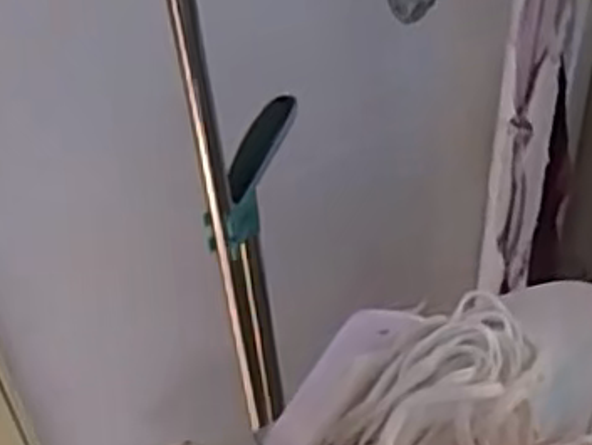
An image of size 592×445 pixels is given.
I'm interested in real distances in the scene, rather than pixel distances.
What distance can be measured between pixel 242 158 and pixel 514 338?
1.056ft

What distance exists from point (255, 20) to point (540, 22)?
29.8 cm

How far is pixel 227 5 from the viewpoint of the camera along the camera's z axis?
1.039 m

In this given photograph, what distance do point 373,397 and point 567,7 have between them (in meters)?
0.491

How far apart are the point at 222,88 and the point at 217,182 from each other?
14.60 inches

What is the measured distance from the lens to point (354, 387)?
50.0cm

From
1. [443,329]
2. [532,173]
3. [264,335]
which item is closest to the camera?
[443,329]

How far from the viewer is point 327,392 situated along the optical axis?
1.610 ft

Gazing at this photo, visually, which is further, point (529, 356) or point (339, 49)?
point (339, 49)

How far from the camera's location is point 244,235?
2.540 ft

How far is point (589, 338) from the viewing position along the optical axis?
547mm

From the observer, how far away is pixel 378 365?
50.2 centimetres

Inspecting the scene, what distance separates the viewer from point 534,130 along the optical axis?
0.985 m

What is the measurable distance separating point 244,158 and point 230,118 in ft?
1.218

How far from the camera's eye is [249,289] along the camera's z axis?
80.2cm

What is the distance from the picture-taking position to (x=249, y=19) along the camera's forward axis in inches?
41.41

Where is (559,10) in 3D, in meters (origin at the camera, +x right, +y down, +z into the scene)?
(0.224, -0.180, 0.876)

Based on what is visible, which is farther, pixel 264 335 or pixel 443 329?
pixel 264 335

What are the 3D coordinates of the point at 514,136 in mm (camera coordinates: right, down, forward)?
(213, -84, 1006)

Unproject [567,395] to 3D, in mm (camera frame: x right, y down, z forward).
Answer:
(142, 90, 535)

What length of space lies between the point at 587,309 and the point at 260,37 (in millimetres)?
600

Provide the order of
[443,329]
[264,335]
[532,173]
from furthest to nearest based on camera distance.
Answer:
[532,173], [264,335], [443,329]
